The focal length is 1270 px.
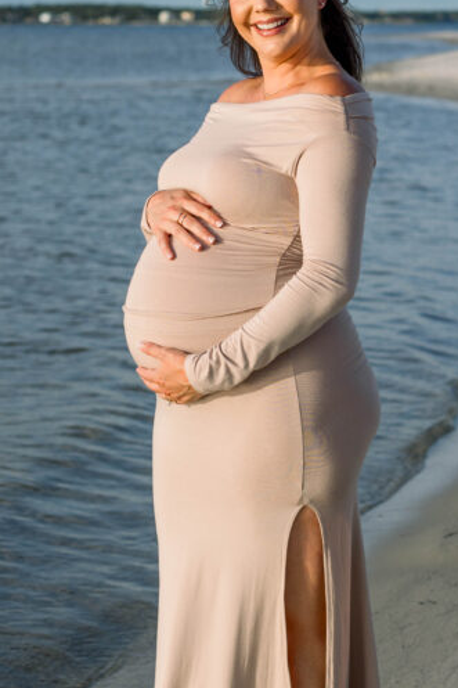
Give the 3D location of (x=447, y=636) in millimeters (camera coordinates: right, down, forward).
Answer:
(836, 1112, 4922)

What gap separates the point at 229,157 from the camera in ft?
9.95

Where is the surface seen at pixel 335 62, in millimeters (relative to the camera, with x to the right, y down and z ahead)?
(267, -705, 3147)

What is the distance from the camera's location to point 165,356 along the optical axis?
3.04m

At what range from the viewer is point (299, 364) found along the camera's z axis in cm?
302

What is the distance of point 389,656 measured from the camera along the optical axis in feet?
15.8

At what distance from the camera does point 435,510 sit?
6587mm

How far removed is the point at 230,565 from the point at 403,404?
5.65 meters

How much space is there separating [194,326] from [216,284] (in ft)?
0.38

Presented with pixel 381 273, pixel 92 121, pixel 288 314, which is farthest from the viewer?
pixel 92 121

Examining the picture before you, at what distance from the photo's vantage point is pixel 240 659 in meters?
3.12

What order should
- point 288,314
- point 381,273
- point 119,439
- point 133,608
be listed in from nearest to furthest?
point 288,314
point 133,608
point 119,439
point 381,273

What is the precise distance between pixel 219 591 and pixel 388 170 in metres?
20.7

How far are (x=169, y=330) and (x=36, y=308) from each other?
880 centimetres

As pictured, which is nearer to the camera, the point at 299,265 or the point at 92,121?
the point at 299,265

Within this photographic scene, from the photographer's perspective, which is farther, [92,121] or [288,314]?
[92,121]

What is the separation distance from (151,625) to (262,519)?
259 centimetres

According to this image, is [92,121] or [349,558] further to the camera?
[92,121]

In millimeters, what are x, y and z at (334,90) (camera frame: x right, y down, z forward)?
(250, -601, 2982)

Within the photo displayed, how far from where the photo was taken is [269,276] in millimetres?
3051

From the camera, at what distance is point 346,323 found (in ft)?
10.3

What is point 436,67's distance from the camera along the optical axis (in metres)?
53.2

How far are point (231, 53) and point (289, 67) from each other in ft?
1.35
